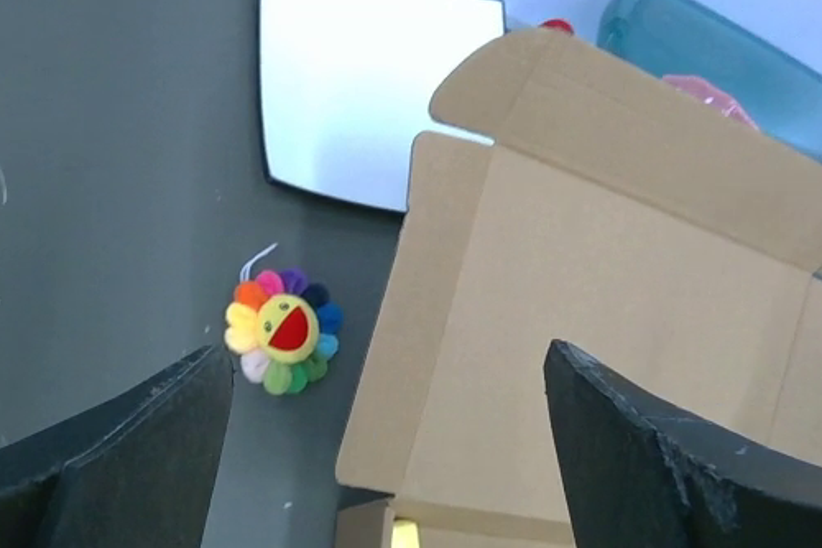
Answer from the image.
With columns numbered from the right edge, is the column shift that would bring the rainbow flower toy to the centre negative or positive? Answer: Negative.
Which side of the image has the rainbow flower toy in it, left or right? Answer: Left.
